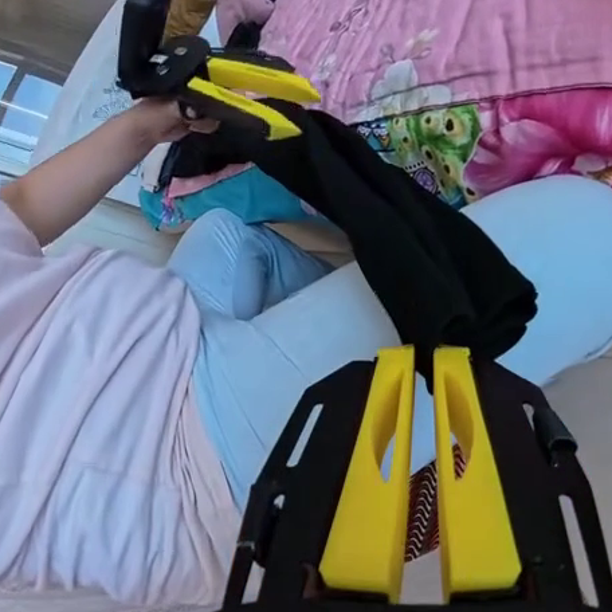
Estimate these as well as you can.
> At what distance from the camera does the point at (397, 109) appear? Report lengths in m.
0.36
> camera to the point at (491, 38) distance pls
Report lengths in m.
0.26
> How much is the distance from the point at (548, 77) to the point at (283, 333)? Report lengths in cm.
29
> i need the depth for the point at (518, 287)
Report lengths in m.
0.14
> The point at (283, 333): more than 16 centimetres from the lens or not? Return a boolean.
true
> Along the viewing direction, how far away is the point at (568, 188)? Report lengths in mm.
222
